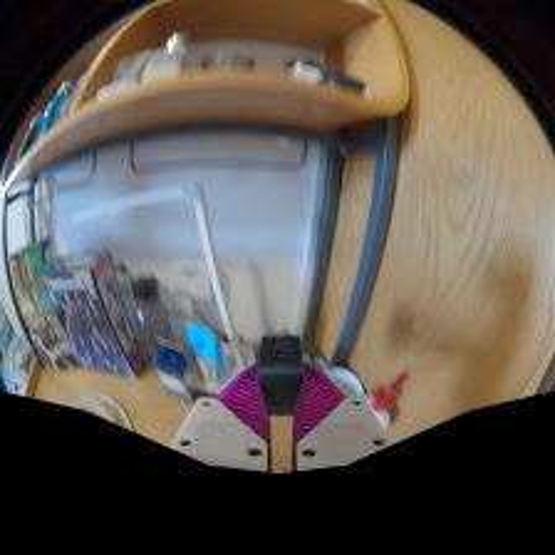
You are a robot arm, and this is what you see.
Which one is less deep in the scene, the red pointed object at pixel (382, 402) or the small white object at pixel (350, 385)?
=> red pointed object
